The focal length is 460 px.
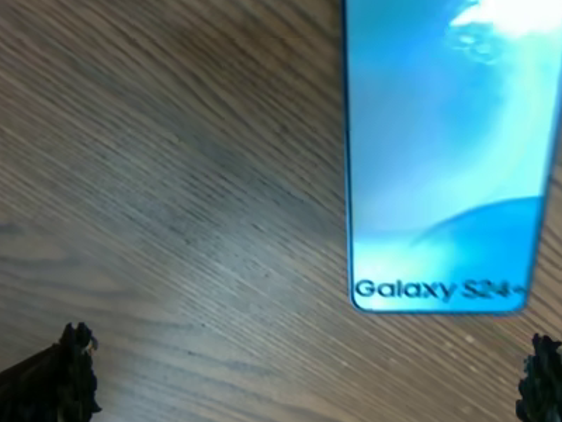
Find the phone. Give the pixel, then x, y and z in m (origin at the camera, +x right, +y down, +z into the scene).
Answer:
(454, 132), at (0.063, -0.028, 0.160)

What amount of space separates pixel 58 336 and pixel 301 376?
0.13 m

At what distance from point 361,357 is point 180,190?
120 mm

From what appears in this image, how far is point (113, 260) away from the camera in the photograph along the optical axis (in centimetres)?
22.1

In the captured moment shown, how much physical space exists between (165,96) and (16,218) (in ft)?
0.32

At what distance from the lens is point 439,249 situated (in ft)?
0.60

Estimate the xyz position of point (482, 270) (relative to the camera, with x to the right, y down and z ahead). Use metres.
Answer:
(0.084, 0.025, 0.183)

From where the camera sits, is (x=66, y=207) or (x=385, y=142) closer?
(x=385, y=142)

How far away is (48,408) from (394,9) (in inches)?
5.58

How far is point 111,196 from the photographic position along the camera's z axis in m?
0.20

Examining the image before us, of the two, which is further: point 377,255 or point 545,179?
point 377,255

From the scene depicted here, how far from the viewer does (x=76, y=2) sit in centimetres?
16.9

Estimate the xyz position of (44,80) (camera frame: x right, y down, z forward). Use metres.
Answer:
(-0.093, -0.051, 0.185)

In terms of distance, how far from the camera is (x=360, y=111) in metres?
0.16

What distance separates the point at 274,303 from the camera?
0.22 m

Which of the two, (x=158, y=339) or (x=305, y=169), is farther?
(x=158, y=339)

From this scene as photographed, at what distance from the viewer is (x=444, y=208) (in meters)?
0.17

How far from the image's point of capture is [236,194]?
7.68 inches
